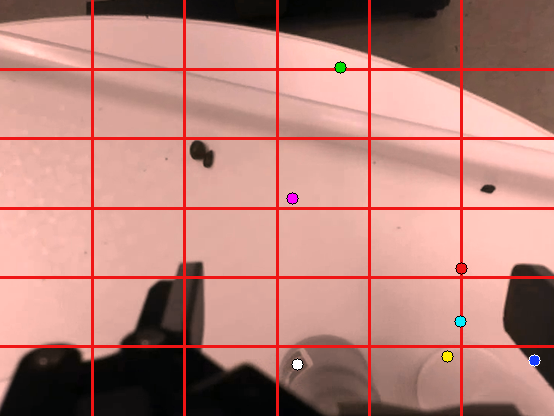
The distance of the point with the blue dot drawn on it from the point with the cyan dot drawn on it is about 13 centimeters.
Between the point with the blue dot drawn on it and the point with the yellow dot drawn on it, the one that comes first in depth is the point with the blue dot drawn on it.
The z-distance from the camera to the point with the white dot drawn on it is 25 centimeters.
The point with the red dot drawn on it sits 28 centimeters from the camera.
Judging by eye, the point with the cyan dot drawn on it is 28 centimeters from the camera.
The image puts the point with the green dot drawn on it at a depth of 29 centimeters.
